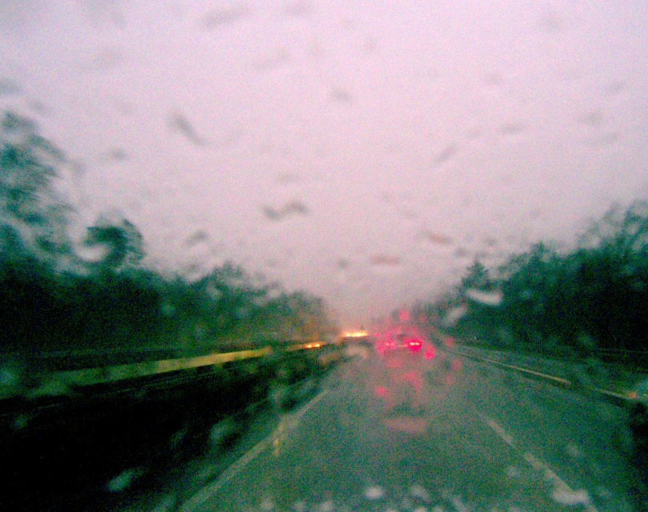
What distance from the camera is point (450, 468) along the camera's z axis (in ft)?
17.2

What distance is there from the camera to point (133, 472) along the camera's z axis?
5386 millimetres

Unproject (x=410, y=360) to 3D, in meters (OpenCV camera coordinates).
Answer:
(4.01, 4.74, 22.01)

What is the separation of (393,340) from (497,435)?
51.4 ft

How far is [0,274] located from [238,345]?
43880mm

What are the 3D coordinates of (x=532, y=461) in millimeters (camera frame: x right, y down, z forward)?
(2519, 2439, 5417)

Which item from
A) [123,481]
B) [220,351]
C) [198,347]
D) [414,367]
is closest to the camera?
[123,481]

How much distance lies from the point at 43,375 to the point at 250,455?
2570mm

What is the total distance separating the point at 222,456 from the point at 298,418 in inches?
123

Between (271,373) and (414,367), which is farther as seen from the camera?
(414,367)

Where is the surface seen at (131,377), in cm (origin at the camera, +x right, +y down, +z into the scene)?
(-321, 207, 862)

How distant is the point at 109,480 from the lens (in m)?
5.04

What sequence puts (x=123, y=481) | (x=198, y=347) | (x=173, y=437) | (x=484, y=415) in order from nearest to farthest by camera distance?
(x=123, y=481) < (x=173, y=437) < (x=484, y=415) < (x=198, y=347)

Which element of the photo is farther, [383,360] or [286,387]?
[383,360]

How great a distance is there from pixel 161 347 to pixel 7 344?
41681 millimetres

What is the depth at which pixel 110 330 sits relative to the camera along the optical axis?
26.8 ft

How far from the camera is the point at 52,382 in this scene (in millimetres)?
5964

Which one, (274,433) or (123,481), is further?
(274,433)

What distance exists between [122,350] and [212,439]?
2.12 metres

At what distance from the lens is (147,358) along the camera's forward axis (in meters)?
7.93

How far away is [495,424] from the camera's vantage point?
7.46 meters

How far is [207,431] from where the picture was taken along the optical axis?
24.5ft

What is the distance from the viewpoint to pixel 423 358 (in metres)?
22.1
